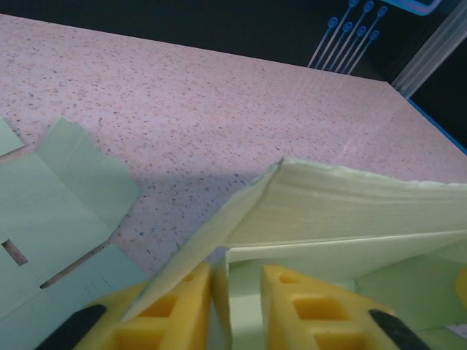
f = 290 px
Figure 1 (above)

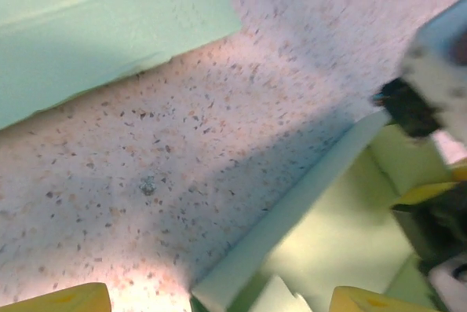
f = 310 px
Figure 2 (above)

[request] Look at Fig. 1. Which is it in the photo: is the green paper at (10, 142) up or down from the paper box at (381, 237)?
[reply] Up.
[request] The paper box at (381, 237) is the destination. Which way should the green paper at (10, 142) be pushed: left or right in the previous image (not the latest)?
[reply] Right.
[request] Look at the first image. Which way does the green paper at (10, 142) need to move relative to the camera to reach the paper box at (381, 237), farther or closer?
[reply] Closer.
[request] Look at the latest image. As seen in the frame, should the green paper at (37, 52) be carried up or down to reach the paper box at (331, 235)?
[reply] Down.
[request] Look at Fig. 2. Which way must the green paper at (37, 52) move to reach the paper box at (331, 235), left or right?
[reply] Right.
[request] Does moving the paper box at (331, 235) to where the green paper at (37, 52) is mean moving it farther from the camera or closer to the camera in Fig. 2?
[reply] Closer.
